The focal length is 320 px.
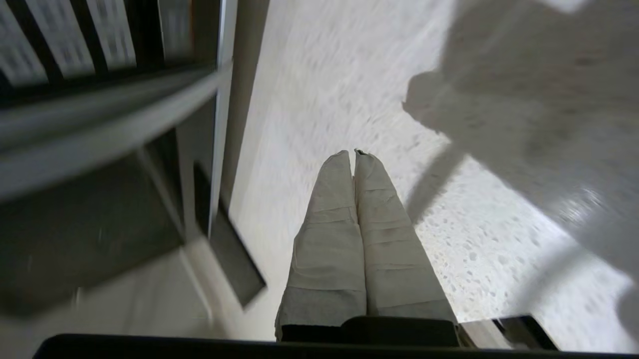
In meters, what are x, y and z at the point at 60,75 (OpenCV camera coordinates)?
(-0.123, -0.050, 0.150)

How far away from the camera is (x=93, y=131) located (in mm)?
180

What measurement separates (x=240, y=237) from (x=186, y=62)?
0.912 ft

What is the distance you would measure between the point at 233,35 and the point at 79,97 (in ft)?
0.302

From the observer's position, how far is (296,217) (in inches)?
11.03

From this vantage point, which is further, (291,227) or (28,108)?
(291,227)

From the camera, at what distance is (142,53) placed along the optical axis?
16.7 centimetres

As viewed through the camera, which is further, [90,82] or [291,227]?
[291,227]

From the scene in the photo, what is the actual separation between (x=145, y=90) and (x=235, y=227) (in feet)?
0.857

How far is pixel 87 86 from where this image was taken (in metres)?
0.162

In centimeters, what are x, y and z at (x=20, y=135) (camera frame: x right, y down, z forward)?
(-15.0, -2.3, 15.9)

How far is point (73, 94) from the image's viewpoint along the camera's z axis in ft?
0.528

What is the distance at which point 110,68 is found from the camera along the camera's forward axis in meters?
0.163

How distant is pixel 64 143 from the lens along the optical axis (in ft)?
0.574

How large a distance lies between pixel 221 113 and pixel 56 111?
0.375 feet

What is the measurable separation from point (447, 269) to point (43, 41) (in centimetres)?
21.2

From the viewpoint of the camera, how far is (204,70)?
203mm

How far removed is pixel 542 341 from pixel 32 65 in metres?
0.255

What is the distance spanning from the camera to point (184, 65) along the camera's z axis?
0.191 meters

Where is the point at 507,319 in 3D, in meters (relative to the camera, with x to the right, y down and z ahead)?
(0.087, 0.065, 0.150)
